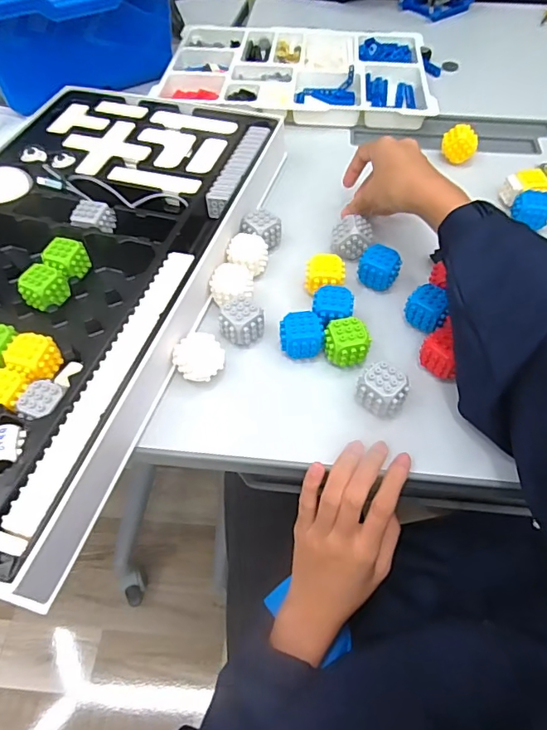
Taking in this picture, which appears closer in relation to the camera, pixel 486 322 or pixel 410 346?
pixel 486 322

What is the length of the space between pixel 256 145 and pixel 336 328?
264mm

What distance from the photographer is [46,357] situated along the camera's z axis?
1.316ft

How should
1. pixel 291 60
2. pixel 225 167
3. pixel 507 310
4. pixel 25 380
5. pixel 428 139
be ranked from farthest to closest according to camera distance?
pixel 291 60 → pixel 428 139 → pixel 225 167 → pixel 25 380 → pixel 507 310

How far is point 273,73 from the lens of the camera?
0.708 m

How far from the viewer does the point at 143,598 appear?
2.907ft

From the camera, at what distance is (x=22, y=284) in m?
0.440

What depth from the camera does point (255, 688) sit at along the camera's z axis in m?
0.363

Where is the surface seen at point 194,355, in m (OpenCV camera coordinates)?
(-0.067, -0.008, 0.411)

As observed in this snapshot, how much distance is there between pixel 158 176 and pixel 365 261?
0.242 m

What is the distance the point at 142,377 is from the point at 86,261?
0.567 ft

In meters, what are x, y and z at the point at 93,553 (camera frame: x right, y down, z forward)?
(-0.361, 0.378, 0.972)

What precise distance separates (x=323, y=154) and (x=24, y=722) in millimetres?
981

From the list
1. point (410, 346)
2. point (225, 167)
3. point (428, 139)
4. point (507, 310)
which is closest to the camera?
point (507, 310)

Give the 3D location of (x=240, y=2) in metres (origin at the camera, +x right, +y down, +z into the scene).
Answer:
(-0.063, -0.695, 0.930)

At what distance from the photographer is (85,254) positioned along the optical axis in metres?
0.477

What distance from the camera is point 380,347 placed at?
1.481 feet

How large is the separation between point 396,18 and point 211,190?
2.288ft

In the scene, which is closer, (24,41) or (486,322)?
(486,322)

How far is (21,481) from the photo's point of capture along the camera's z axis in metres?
0.324

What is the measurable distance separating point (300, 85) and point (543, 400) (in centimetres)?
59.4

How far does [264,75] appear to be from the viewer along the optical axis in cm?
70.8

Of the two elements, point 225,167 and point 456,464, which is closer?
point 456,464
